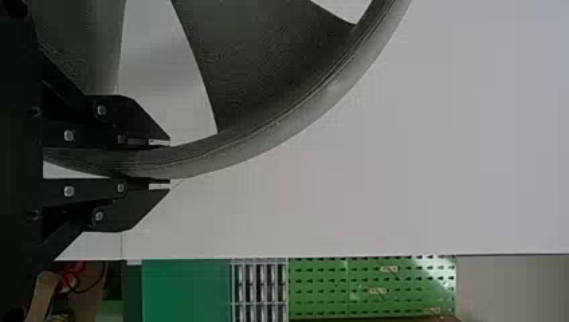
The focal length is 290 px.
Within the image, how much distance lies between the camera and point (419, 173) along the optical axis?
396 millimetres

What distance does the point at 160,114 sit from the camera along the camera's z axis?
1.270 ft

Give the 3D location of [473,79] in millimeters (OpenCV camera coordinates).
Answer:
(254, -114, 390)

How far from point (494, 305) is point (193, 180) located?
168.9 cm

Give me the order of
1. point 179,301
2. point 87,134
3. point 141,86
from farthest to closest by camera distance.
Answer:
point 179,301 → point 141,86 → point 87,134

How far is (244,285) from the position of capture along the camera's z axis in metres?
1.113

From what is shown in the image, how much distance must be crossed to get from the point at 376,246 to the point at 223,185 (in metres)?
0.227

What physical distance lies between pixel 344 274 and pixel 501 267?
806 mm

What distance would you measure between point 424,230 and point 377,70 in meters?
0.229

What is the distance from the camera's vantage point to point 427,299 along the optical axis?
1.297 metres

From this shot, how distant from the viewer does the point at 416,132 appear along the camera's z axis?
15.46 inches

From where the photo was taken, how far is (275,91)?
14.0 cm

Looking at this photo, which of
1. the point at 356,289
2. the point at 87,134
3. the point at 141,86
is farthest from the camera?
the point at 356,289

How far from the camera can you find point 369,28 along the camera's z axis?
11.4 centimetres

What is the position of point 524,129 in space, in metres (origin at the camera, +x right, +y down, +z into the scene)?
(0.328, -0.047, 0.395)

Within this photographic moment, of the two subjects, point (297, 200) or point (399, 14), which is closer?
point (399, 14)

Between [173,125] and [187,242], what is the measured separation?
0.524ft

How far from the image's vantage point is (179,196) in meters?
0.392

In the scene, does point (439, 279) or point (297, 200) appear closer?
point (297, 200)

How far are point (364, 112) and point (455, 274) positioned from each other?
1.260 metres

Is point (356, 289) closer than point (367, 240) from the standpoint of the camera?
No

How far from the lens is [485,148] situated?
0.395 m

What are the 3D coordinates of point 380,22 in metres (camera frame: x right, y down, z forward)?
(0.037, -0.056, 0.114)
